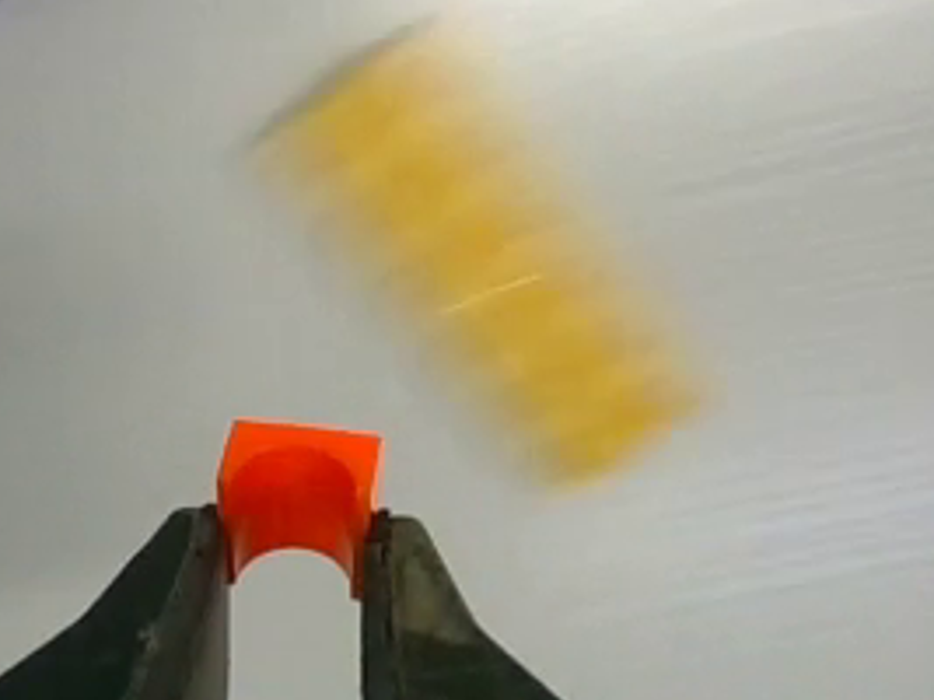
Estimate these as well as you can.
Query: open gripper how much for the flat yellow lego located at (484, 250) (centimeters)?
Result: Around 4.1 centimeters, I'd say.
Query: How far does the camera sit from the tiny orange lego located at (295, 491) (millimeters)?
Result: Its depth is about 142 millimeters.
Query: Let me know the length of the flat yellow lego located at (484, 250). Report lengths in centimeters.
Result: Around 10.5 centimeters long.
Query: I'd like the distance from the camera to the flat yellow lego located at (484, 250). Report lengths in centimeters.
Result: The camera is 27.9 centimeters from the flat yellow lego located at (484, 250).
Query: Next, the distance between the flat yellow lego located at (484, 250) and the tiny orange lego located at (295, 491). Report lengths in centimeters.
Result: Just about 14.7 centimeters.
